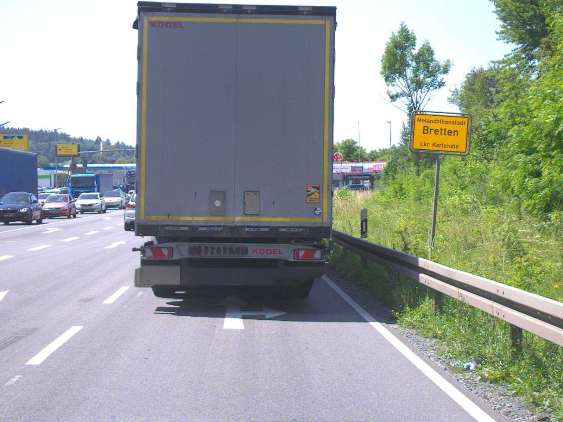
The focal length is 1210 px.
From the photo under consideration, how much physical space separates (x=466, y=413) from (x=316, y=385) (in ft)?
5.16

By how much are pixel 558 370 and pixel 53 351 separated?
16.6 feet

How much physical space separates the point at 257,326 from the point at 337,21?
395cm

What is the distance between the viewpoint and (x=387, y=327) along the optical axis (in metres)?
14.5

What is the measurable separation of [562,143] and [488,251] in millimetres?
2699

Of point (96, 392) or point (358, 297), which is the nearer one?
point (96, 392)

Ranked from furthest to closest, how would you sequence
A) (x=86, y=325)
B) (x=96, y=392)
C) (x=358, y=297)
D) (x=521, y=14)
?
(x=521, y=14)
(x=358, y=297)
(x=86, y=325)
(x=96, y=392)

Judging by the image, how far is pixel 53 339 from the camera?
501 inches

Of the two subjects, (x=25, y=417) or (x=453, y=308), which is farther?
(x=453, y=308)

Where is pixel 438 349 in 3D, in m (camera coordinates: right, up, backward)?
(1.63, -1.42, -12.48)

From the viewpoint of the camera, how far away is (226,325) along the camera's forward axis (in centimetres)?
1475

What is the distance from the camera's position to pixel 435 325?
1409cm

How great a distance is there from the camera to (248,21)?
1523 centimetres

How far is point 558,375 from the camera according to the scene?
910 cm

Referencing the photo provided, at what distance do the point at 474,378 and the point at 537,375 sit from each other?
91 cm

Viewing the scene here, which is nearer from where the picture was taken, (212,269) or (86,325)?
(86,325)

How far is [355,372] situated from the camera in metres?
10.7

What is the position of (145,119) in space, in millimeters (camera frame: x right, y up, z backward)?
(-1688, 1127, -14961)

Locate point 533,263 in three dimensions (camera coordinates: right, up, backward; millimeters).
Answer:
(3939, -811, -18834)

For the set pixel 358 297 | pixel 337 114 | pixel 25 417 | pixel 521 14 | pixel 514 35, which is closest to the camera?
pixel 25 417

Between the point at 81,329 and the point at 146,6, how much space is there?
418 cm

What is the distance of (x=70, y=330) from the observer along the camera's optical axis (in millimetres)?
13596

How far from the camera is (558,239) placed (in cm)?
2090
